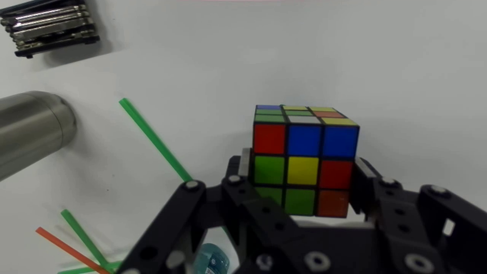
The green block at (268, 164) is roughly 0.017 meters across.
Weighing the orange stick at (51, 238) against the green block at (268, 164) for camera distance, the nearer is the green block.
